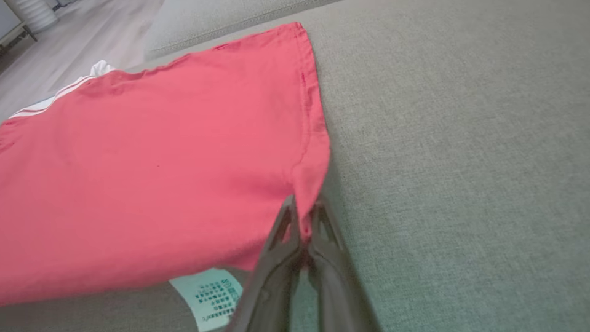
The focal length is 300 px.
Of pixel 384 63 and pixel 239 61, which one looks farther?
pixel 239 61

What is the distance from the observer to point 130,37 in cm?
183.2

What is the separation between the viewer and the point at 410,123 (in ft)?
0.71

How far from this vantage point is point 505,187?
17.2 cm

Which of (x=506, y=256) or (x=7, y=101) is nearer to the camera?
(x=506, y=256)

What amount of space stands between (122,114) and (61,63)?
2107 millimetres

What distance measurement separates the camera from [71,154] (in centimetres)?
28.2

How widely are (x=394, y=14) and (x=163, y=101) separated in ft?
0.86

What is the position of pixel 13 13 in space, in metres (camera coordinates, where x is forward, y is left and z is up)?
(2.352, 2.205, 1.202)

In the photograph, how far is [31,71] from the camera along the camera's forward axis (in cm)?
196.3

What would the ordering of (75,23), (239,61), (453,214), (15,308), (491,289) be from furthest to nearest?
(75,23), (239,61), (15,308), (453,214), (491,289)

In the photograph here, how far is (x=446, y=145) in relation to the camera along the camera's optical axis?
199mm

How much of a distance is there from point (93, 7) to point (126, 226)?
11.267 feet

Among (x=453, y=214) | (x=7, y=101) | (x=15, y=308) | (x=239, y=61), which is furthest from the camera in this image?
(x=7, y=101)

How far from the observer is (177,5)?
0.67m

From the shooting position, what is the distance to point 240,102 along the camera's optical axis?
268 millimetres

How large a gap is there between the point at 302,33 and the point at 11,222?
12.40 inches

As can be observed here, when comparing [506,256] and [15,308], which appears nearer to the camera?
[506,256]

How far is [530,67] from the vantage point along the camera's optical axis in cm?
22.8

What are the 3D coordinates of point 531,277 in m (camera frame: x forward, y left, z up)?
(0.143, -0.118, -0.056)

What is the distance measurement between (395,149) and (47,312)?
25.9 cm

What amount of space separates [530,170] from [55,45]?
116.80 inches

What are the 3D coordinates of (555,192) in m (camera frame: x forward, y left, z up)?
(0.163, -0.146, -0.015)
